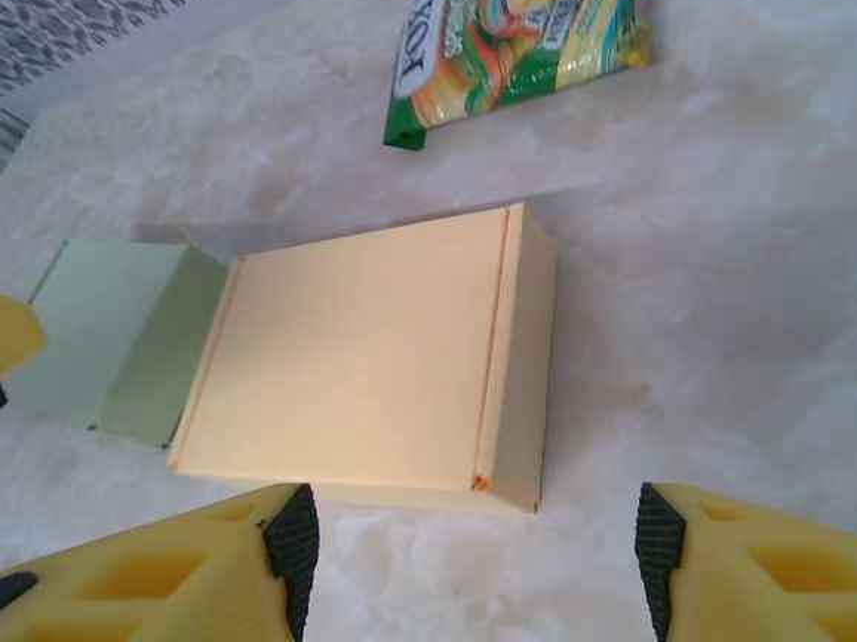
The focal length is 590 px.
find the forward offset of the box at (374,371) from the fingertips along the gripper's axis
10.8 centimetres
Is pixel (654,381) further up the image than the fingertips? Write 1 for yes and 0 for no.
1
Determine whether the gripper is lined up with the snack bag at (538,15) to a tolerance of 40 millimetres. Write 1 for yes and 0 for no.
0
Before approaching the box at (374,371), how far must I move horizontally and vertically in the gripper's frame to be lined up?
3.6 centimetres left, 4.4 centimetres down
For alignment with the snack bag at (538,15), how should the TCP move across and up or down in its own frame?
3.1 centimetres right, 7.1 centimetres up
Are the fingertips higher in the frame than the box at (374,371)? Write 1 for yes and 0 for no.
0
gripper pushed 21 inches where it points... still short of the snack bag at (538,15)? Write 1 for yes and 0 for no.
0
